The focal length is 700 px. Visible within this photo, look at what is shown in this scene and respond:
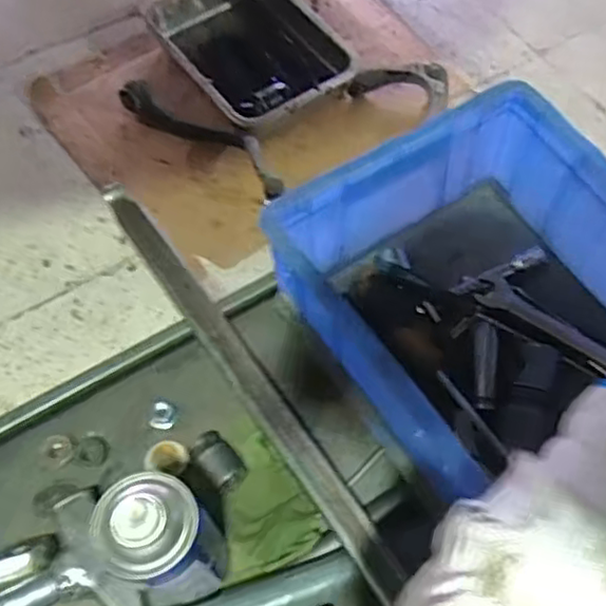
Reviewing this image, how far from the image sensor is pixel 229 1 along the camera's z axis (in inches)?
68.50

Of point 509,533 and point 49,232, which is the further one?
point 49,232

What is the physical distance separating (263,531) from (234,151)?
1.178 meters

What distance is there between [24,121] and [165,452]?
4.402 feet

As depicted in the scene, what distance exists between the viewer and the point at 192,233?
1.597 metres

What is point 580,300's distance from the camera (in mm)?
600

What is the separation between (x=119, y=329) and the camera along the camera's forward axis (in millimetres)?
1462

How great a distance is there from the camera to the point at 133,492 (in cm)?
42.8

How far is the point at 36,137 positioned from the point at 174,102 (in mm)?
324

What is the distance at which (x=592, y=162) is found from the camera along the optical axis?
21.39 inches

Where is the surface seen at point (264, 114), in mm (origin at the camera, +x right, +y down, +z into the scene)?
(-84, -417, 1596)

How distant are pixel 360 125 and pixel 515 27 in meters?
0.489

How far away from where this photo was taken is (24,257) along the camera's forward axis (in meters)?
1.516

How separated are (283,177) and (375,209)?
1.042 meters

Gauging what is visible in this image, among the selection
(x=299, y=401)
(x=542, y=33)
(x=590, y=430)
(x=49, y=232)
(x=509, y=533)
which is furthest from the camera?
(x=542, y=33)

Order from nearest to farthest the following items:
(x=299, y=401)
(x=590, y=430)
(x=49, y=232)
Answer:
(x=590, y=430) < (x=299, y=401) < (x=49, y=232)

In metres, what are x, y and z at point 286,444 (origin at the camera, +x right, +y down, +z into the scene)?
(-0.012, 0.109, 0.539)

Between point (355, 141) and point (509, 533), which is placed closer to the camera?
point (509, 533)

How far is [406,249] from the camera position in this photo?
24.55 inches

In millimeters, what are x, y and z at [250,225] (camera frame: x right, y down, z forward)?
(-112, -167, 1548)

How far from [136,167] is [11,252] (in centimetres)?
32.5

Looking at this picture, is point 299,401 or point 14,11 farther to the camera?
point 14,11

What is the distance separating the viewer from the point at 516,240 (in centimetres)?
63.9
